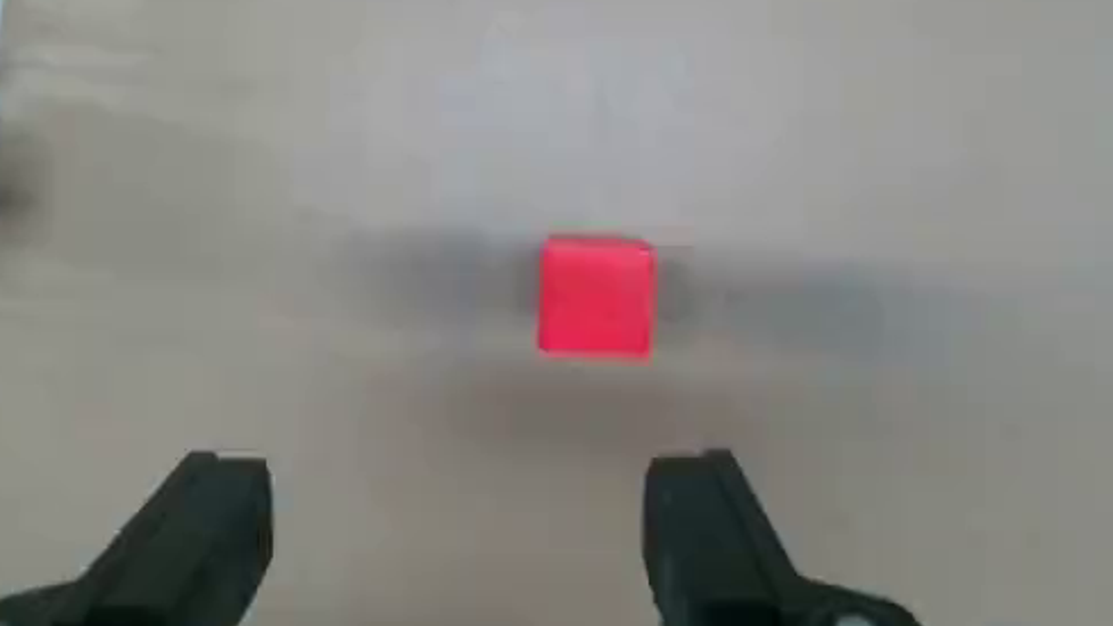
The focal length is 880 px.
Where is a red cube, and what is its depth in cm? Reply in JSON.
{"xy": [597, 297], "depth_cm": 38.8}
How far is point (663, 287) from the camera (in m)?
0.490
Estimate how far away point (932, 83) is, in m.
0.479
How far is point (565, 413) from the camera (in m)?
0.495
